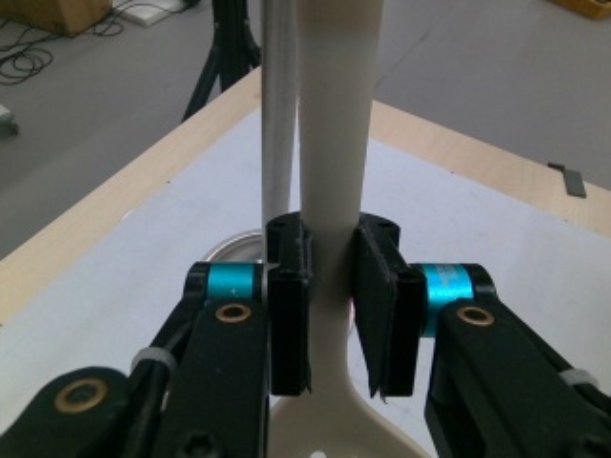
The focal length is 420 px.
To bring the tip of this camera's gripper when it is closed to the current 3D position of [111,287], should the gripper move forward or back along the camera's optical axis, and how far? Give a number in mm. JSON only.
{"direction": "forward", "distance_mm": 246}

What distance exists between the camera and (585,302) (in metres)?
0.388

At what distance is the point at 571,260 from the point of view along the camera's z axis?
418mm

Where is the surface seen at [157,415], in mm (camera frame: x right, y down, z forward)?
(-21, 26, 56)

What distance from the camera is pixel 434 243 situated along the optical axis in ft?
1.371

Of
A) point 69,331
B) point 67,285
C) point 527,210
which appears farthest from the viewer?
point 527,210

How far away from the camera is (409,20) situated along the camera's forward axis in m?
2.082

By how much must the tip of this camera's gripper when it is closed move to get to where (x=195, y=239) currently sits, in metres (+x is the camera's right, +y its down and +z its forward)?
(-0.112, 0.003, 0.284)

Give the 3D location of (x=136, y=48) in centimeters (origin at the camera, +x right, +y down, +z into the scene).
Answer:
(-73.8, -78.7, 177.0)

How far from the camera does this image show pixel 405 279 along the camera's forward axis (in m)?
0.076

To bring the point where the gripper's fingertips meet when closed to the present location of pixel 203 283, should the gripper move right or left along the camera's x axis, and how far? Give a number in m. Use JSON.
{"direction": "left", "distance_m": 0.025}

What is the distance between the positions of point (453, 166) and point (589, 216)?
15.5 centimetres

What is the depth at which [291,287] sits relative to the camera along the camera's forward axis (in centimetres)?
7.4

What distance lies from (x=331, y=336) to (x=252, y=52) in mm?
1298

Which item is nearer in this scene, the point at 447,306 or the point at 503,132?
the point at 447,306

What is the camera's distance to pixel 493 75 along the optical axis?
181.0 centimetres

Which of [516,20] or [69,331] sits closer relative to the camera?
[69,331]

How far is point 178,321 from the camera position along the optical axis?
0.074 metres

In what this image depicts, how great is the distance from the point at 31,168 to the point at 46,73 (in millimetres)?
564

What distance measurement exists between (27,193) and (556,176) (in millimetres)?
1378

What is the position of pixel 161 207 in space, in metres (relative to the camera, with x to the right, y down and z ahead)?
(-0.149, -0.023, 0.420)

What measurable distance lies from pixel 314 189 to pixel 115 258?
0.342m

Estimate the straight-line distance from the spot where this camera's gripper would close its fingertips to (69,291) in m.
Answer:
0.324

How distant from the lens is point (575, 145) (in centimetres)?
154.9

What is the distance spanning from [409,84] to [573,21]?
3.793 ft

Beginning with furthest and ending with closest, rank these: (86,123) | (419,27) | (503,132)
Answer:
(419,27)
(503,132)
(86,123)

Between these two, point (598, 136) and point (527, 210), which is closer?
point (527, 210)
